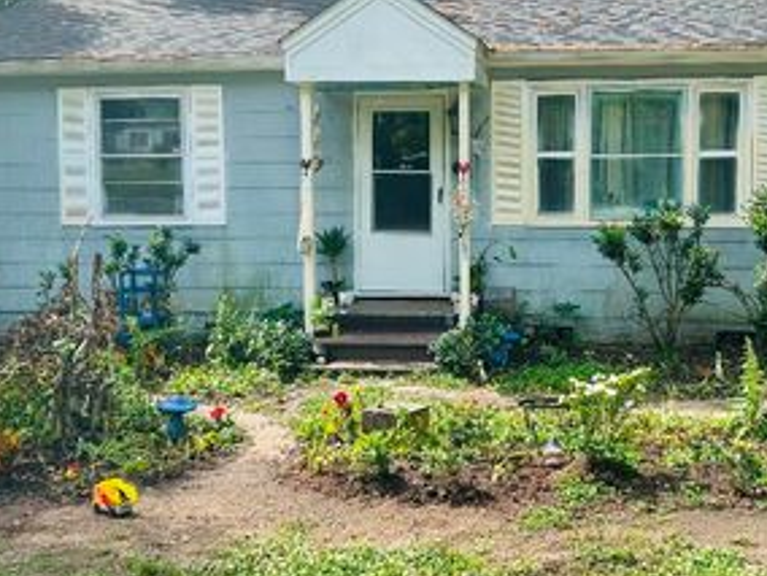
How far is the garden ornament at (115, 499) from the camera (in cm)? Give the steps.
Endpoints: (91, 496), (139, 496)
True size ≈ 26.5 cm
Size in the image = 139 - 91 = 48 px
Focal length ≈ 950 px
Depth = focal length · true size / size in the image = 950 · 26.5 / 48 = 524.5 cm
